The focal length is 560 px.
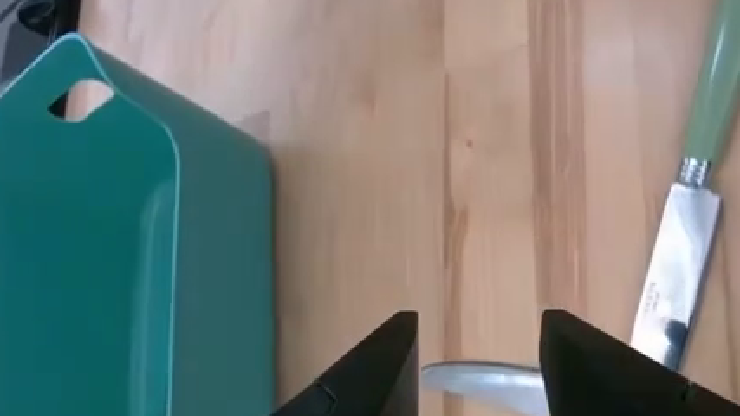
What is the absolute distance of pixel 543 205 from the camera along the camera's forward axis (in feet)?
0.785

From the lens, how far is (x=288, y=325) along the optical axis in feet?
1.092

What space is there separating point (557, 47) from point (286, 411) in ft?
0.752

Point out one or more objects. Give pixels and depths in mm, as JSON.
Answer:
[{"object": "desk", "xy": [456, 122], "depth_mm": 282}]

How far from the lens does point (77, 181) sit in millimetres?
418

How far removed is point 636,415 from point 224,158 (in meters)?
0.294

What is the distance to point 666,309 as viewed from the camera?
0.194 m

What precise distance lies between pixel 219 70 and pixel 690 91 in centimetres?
34.2

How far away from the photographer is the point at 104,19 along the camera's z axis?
622 millimetres

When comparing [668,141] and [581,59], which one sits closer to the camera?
[668,141]

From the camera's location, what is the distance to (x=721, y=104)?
197 millimetres

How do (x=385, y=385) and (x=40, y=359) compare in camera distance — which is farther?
(x=40, y=359)

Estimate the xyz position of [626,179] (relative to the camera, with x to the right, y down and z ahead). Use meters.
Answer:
(0.103, -0.012, 0.217)

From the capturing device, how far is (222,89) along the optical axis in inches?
17.23

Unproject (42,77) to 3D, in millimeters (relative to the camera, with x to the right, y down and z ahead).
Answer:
(-186, -74, 345)

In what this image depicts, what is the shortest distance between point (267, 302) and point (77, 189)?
7.46 inches

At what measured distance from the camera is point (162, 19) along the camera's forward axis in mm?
532

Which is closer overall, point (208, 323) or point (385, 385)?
point (385, 385)
